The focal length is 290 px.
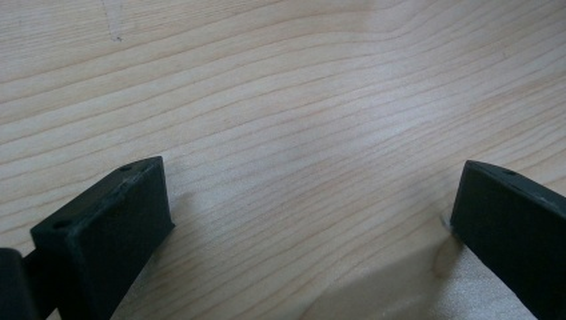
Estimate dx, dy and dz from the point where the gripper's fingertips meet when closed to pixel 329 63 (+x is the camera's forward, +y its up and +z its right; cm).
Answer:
(1.3, 5.0, 1.0)

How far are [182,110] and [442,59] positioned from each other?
0.376 ft

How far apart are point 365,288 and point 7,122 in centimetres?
14.6

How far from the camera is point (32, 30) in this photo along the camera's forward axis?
131 millimetres

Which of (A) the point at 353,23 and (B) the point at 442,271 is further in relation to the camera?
(A) the point at 353,23

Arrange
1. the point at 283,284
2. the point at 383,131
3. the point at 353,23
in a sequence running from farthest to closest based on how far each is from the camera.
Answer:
1. the point at 353,23
2. the point at 383,131
3. the point at 283,284

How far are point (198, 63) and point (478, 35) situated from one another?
0.129 m

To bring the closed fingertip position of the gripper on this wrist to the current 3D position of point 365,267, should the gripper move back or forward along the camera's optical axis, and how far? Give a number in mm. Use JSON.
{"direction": "back", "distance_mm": 20}

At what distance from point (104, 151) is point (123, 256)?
0.195 ft

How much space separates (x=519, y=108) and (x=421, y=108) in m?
0.041

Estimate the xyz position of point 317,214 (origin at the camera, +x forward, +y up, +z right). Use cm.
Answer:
(10.0, -1.8, 1.2)

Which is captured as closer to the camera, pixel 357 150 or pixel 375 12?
pixel 357 150

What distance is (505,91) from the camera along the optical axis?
0.121 meters

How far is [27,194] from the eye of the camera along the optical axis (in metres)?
0.102

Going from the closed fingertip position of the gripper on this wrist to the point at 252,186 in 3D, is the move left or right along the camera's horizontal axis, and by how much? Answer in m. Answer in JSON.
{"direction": "left", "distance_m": 0.020}

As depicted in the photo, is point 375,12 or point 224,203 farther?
point 375,12

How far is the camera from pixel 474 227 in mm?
79

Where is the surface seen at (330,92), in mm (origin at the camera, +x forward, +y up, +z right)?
(120, 28, 20)

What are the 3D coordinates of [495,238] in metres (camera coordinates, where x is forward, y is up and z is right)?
(0.072, -0.019, 0.053)

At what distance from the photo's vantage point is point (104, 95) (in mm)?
118

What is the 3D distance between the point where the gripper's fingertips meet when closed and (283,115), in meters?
0.027

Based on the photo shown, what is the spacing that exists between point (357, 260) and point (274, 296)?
0.094 ft

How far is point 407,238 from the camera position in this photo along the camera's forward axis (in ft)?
0.318

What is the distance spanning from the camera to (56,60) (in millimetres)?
125

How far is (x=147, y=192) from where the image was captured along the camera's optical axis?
74mm

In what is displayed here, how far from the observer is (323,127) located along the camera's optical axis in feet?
0.373

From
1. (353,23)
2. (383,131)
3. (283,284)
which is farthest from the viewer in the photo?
(353,23)
